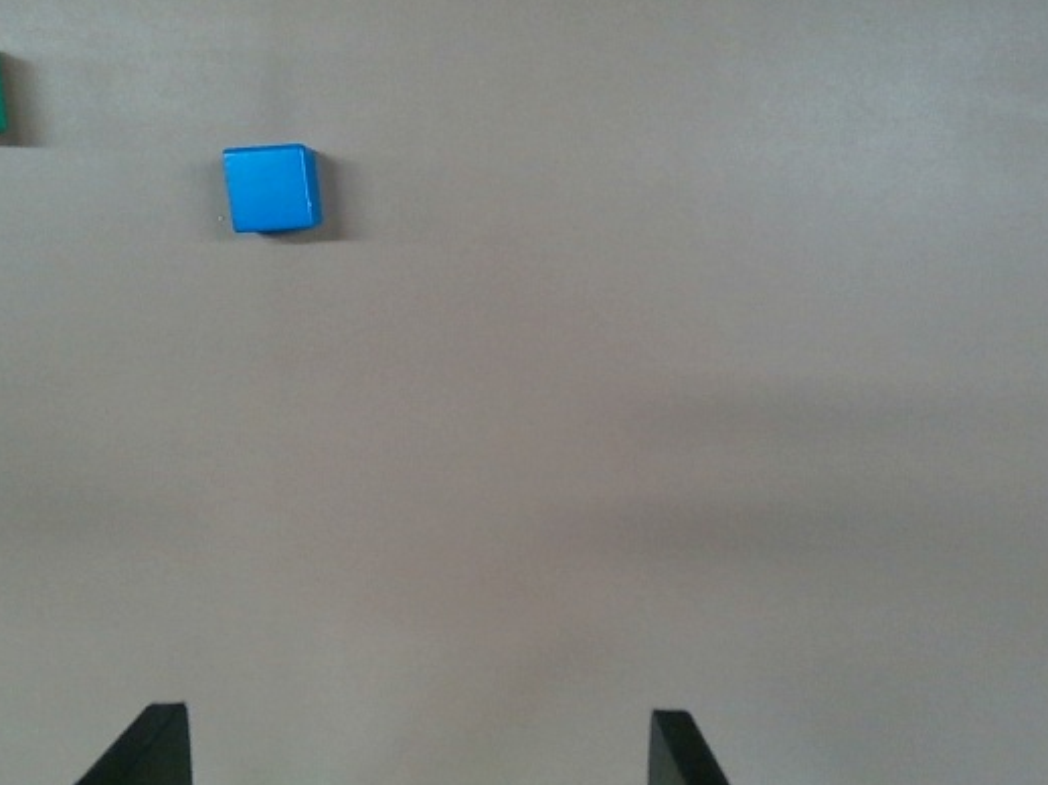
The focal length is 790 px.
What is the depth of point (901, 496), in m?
0.609
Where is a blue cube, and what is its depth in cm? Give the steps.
Position in the image: (270, 181)
Edges: (229, 192), (318, 185)
Size in pixels = sqrt((318 - 229)^2 + (192 - 185)^2) = 89 px
Physical size: about 5.4 cm
Depth = focal length * physical size / size in pixels = 790 * 5.4 / 89 = 47.9 cm
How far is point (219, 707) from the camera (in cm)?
63.9
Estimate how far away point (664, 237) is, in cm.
54.4
